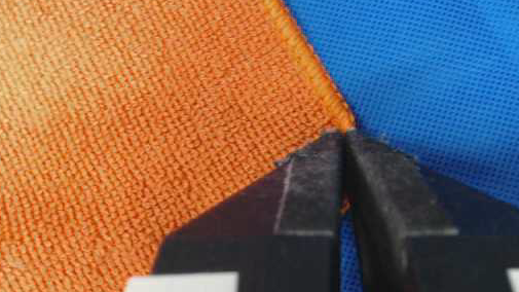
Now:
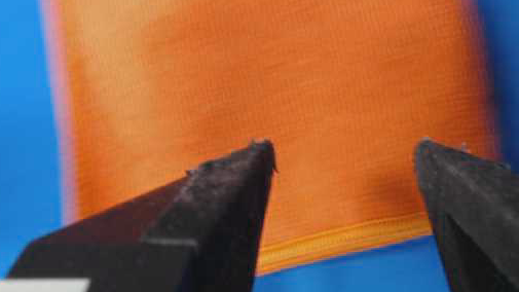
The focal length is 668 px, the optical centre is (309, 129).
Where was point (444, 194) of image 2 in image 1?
on the gripper
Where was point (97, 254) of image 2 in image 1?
on the gripper
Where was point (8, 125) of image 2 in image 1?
out of view
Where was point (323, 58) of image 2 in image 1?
out of view
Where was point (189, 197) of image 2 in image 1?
on the gripper
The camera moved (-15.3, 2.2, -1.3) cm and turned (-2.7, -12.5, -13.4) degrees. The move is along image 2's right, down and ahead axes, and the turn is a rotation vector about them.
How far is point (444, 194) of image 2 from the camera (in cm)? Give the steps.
In image 1: it moves with the camera, so can't triangulate
Depth ≈ 13.9 cm
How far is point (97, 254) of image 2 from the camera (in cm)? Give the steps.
In image 1: it moves with the camera, so can't triangulate
Depth ≈ 8.6 cm
